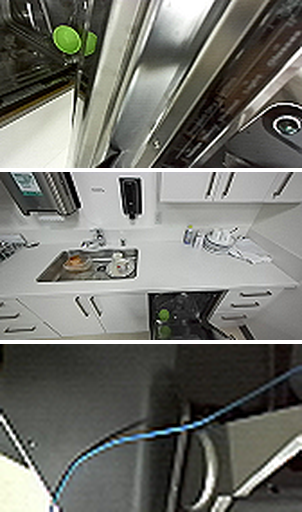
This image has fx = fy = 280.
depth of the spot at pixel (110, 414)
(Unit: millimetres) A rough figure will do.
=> about 354 mm
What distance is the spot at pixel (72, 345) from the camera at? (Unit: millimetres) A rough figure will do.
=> about 335 mm
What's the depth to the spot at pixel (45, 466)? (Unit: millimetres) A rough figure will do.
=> about 332 mm
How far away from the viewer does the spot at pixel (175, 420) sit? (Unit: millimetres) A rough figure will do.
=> about 361 mm
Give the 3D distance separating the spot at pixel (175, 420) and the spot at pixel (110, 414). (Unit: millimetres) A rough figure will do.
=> about 82 mm
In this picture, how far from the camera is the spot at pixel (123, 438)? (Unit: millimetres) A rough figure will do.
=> about 357 mm
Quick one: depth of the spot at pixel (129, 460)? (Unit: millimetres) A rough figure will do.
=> about 364 mm
